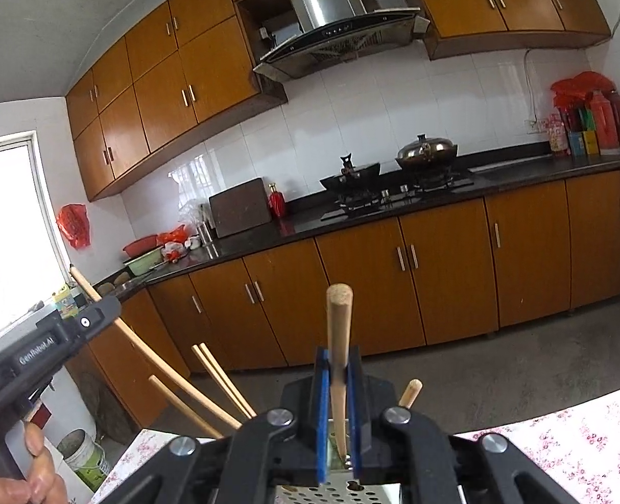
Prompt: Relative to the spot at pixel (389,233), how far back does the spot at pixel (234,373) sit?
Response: Depth-wise, the spot at pixel (234,373) exceeds the spot at pixel (389,233) by 56 cm.

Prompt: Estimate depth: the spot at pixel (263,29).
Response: From where the picture was taken, the spot at pixel (263,29) is about 153 cm away.

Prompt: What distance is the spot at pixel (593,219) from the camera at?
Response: Relative to the camera, the spot at pixel (593,219) sits at a depth of 98 cm.

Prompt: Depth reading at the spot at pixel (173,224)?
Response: The spot at pixel (173,224) is at a depth of 224 cm.

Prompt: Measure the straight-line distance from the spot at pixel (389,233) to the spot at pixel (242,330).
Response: A straight line from the spot at pixel (389,233) to the spot at pixel (242,330) would be 93 cm long.

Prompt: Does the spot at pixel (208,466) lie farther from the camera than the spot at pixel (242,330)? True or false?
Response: False

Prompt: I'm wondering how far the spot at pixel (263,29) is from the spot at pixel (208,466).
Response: The real-world distance between the spot at pixel (208,466) and the spot at pixel (263,29) is approximately 205 cm.

